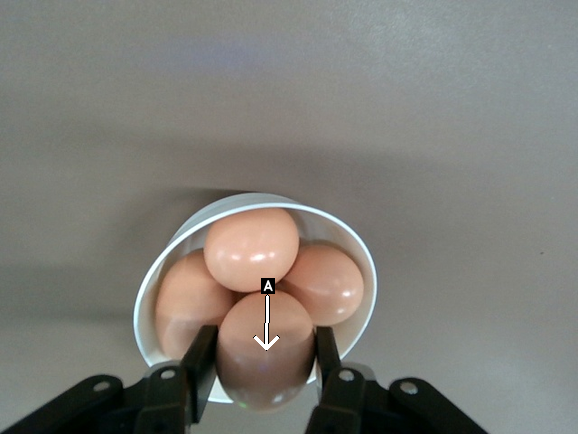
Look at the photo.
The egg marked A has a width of 4 centimetres.
